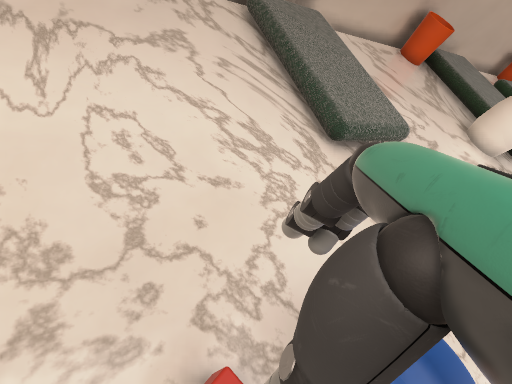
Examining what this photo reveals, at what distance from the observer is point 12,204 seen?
293 mm

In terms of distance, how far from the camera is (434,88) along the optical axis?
3.359 feet

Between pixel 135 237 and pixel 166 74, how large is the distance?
0.901 feet

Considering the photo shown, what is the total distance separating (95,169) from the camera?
349 millimetres

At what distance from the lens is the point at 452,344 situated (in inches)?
16.88

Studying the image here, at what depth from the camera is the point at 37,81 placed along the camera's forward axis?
382mm

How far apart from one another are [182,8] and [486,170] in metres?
0.661

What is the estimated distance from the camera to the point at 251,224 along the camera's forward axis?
398mm

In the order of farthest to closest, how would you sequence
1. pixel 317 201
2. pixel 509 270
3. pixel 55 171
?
pixel 55 171 → pixel 317 201 → pixel 509 270

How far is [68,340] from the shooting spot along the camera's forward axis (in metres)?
0.254

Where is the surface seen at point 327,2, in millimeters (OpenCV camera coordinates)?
(187, -496, 874)

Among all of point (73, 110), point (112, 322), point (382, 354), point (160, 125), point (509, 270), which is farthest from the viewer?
point (160, 125)

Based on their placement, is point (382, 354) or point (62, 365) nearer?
point (382, 354)

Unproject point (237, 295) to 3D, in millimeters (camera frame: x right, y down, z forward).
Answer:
(-19, 104, 337)

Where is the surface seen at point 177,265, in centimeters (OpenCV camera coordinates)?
(-7.7, 7.2, 32.8)

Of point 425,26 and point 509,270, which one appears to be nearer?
point 509,270

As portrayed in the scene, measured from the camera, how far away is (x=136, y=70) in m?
0.468

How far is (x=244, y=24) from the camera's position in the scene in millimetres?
703

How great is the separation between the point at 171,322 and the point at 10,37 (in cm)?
38.9

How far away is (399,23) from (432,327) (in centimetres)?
118.2

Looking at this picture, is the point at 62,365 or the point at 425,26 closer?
the point at 62,365

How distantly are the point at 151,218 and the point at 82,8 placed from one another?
367 millimetres

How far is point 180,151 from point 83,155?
0.109 m
